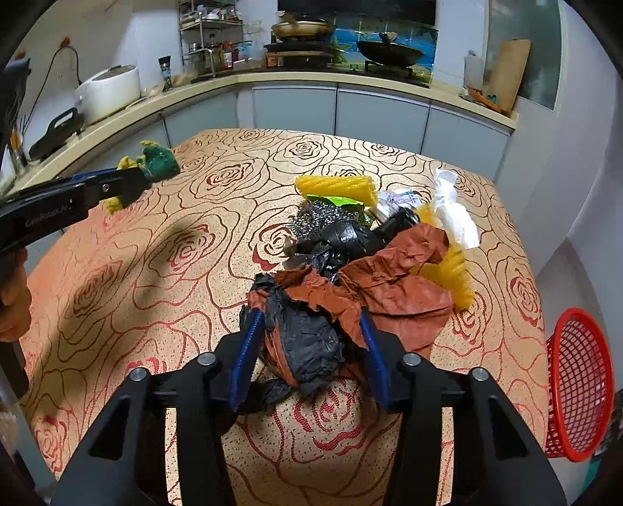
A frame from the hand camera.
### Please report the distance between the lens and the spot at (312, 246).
16.0 centimeters

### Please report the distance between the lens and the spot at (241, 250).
21.3 centimeters

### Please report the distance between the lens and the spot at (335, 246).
15.1 centimeters

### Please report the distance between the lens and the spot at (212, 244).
21.8 centimeters

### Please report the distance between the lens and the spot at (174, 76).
74.3 centimeters

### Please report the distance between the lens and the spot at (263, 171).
31.8 centimeters

